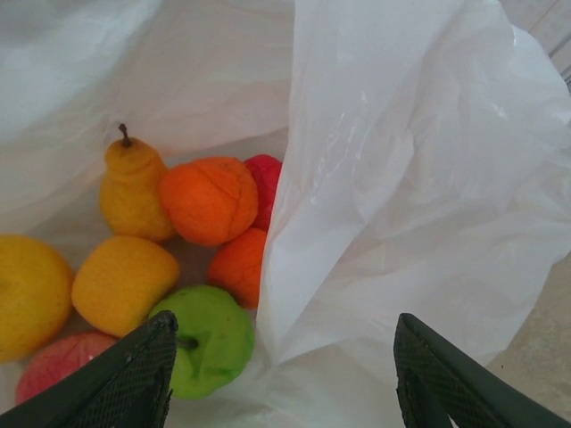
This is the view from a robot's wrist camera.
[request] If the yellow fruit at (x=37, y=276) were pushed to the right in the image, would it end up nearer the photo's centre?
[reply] yes
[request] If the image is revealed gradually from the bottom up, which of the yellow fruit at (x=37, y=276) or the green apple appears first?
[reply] the green apple
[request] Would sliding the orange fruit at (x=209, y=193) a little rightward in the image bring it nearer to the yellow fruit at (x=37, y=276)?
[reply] no
